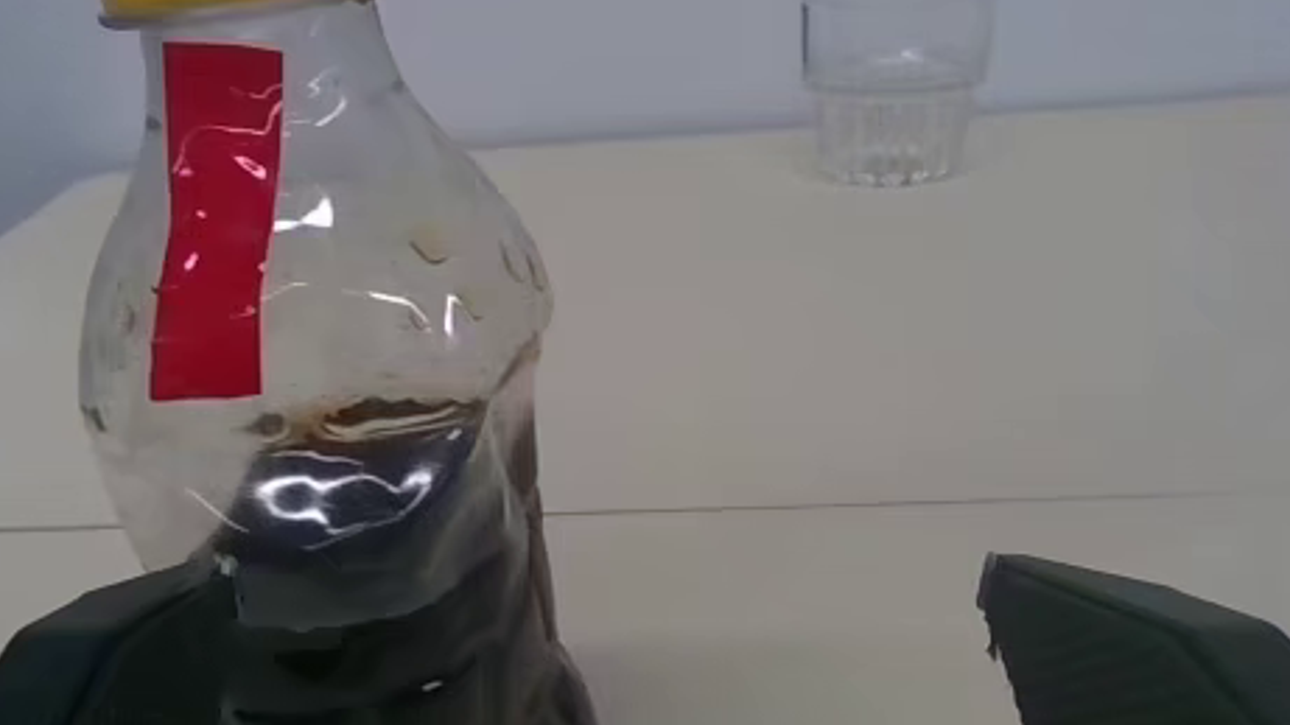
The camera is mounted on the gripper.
Operator: Any idea how wide the red strip is? Give it in centimeters.
Robot: Approximately 1.0 cm.
Operator: How long is the red strip in actual size? Give it in centimeters.
Robot: It measures roughly 3.7 cm.
